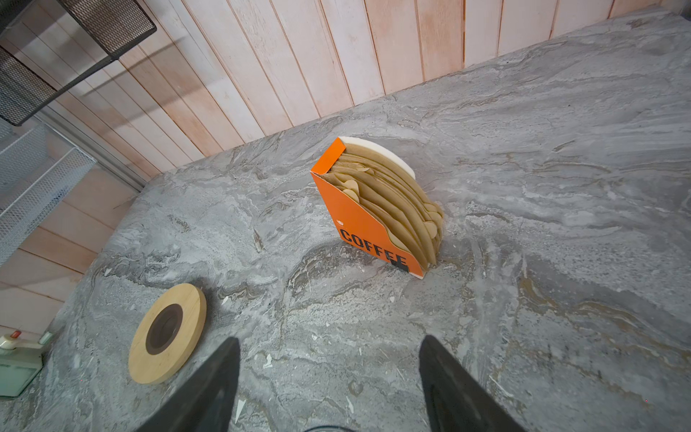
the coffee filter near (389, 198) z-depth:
24 centimeters.
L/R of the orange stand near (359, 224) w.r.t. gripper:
Right.
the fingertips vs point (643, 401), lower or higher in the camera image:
Higher.
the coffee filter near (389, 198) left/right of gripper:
Right.
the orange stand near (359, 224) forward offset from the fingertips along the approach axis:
16 centimeters.
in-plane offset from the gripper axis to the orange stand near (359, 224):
Right by 3 centimeters, down by 4 centimeters.
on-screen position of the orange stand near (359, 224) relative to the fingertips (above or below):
Above.
